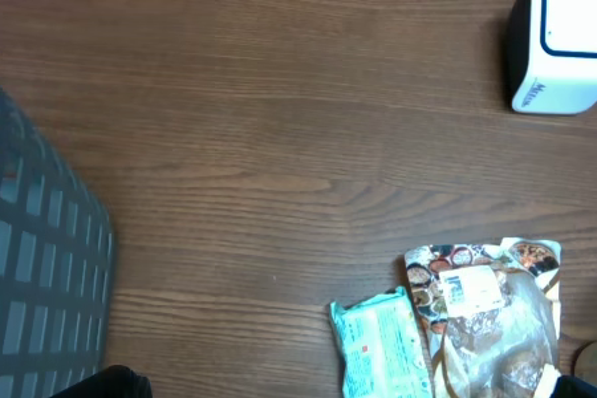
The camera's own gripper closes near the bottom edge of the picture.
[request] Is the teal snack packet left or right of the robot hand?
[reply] right
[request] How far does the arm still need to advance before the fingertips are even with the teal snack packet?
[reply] 0.196 m
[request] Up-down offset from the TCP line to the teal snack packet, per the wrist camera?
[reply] 0.203 m down
